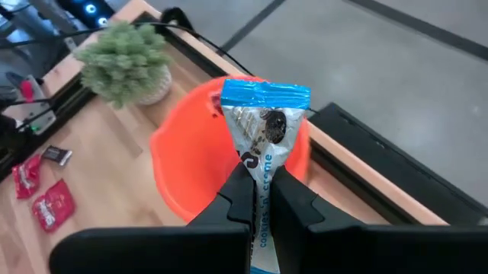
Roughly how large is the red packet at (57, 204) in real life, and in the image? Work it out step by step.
Actual span ≈ 7.0 cm
Opposite edges: (38, 220), (70, 194)
Span in pixels = √((70 - 38)² + (220 - 194)²) = 41 px
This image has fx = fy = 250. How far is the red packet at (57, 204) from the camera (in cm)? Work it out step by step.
Depth = focal length × actual span / span in pixels = 250 × 7.0 / 41 = 42.7 cm
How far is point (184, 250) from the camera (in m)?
0.03
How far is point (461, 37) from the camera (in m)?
1.23
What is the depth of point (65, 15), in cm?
146.0
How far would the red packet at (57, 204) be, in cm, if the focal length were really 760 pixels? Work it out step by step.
Depth = focal length × actual span / span in pixels = 760 × 7.0 / 41 = 129.8 cm
